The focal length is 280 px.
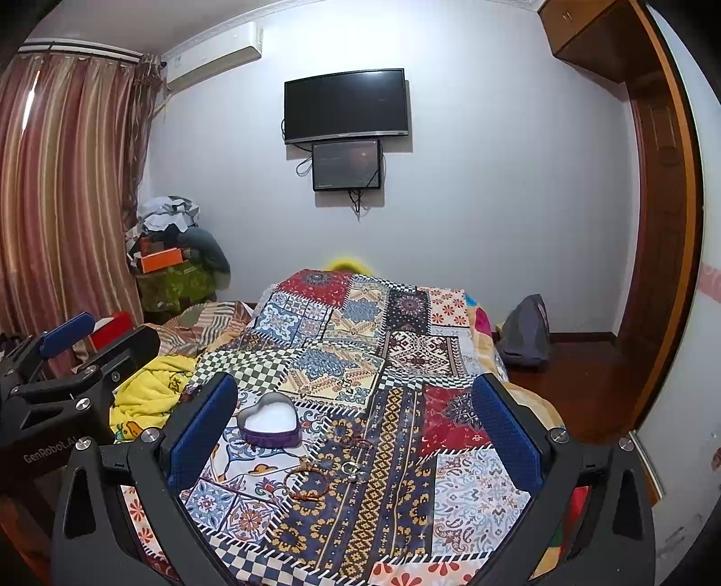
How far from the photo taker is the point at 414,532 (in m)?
0.22

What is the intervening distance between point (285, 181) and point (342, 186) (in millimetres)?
394

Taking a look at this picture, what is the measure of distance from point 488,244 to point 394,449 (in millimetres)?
1461

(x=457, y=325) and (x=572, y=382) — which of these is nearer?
(x=457, y=325)

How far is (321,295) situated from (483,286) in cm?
112.8

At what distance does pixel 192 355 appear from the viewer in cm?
90.1

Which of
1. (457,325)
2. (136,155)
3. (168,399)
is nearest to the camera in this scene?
(168,399)

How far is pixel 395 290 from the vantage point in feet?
3.30

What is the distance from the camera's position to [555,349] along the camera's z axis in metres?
1.53

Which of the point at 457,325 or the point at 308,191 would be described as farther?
the point at 308,191

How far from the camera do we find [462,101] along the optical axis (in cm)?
122.4

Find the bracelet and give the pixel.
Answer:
(308, 485)

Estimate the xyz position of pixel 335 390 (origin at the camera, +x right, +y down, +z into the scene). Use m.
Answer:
(-0.028, 0.163, 0.472)

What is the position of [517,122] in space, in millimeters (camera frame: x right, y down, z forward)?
(984, -1044, 1191)

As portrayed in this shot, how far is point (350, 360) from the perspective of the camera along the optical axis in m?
0.60

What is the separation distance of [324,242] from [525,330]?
1329 mm

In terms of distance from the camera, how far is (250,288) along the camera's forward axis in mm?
1923

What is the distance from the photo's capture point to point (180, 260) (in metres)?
1.51
